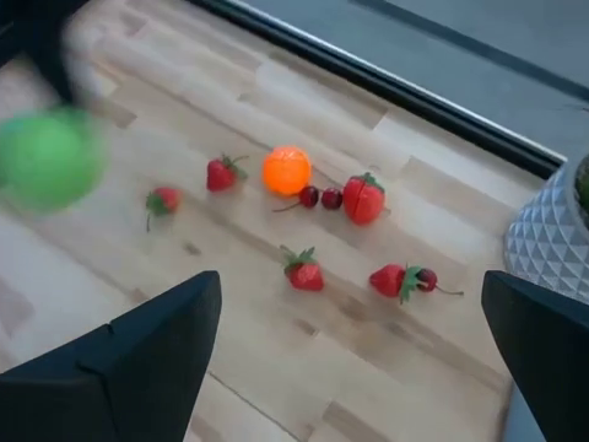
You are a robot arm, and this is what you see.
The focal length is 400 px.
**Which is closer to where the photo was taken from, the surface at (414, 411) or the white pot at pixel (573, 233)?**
The white pot at pixel (573, 233)

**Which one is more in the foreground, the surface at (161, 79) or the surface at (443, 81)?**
The surface at (161, 79)

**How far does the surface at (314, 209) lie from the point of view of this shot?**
Approximately 42.9 centimeters

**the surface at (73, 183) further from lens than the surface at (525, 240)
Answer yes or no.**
No

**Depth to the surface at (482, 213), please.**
Approximately 41.4 centimeters

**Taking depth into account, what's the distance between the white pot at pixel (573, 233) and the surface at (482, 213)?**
Approximately 13.7 centimeters

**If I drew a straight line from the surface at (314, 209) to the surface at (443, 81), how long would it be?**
Approximately 148.7 centimeters

